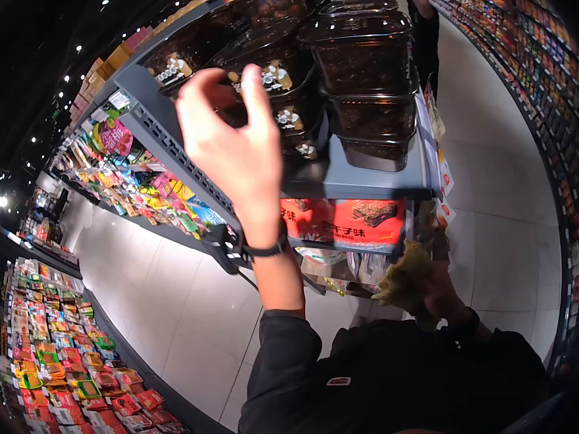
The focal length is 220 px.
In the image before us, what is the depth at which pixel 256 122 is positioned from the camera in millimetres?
170

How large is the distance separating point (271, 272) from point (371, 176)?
0.20 m

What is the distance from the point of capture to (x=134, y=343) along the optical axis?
1841mm

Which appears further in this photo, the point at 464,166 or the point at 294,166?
the point at 464,166

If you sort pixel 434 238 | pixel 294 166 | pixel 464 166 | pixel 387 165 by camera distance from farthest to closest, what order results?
1. pixel 464 166
2. pixel 434 238
3. pixel 294 166
4. pixel 387 165

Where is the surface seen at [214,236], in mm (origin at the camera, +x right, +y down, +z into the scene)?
(-84, 22, 242)

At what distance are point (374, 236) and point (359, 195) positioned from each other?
8.41 inches

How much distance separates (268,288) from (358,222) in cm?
25.1

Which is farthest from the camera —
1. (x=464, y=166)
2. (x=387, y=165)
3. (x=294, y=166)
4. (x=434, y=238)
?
(x=464, y=166)

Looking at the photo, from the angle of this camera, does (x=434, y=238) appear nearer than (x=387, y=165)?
No

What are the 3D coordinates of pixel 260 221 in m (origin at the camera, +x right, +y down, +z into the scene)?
(-0.029, 0.004, 0.221)

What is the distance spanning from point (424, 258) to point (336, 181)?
7.05 inches

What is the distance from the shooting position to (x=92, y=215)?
160.11 inches

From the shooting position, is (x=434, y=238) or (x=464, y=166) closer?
(x=434, y=238)

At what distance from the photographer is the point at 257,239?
0.799 feet

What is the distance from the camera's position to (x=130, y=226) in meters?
3.01

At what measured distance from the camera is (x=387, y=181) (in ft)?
0.97

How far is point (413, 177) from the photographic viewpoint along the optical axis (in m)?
0.29

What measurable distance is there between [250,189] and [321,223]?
1.167 ft

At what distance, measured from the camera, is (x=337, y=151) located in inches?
13.55

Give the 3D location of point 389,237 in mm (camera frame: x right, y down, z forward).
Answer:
(238, 49, 489)

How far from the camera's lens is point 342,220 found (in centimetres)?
48.5

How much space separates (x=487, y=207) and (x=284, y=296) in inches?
88.01
